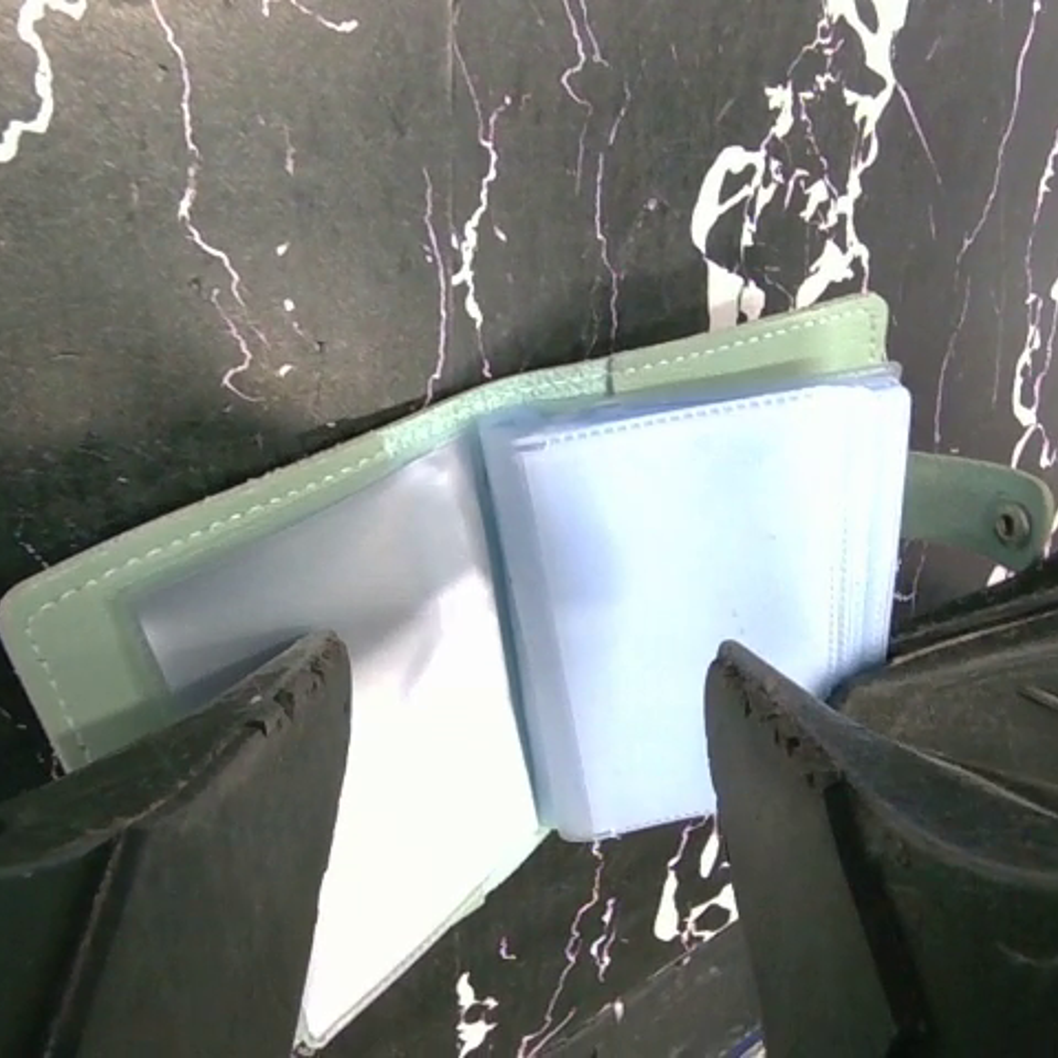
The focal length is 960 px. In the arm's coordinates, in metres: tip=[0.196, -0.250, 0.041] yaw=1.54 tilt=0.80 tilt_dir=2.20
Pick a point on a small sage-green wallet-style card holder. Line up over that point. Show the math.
Small sage-green wallet-style card holder: at (344, 545)
Where the gripper would land: (446, 601)
Offset right in the image: about -0.018 m
Offset up in the image: about 0.015 m
Image right, in the arm's axes = (cos(yaw), sin(yaw)) = (cos(1.54), sin(1.54)) = (0.031, 1.000)
Image up, in the arm's axes = (-sin(yaw), cos(yaw)) = (-1.000, 0.031)
Move = offset right * image right + offset up * image up = -0.018 * (0.031, 1.000) + 0.015 * (-1.000, 0.031) = (-0.016, -0.018) m
New position = tip + move = (0.196, -0.250) + (-0.016, -0.018) = (0.180, -0.268) m
Distance to move = sqrt((-0.016)^2 + (-0.018)^2) = 0.024 m
Lined up before the move (within 0.02 m)? 0.024 >= 0.02, so no
